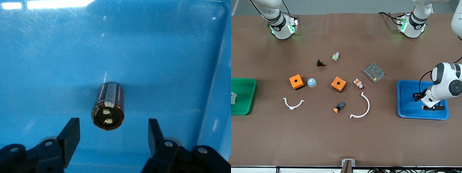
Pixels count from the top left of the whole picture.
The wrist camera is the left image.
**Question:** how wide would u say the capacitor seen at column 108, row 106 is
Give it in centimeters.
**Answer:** Roughly 2.7cm

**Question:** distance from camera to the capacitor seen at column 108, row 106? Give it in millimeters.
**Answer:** Roughly 156mm

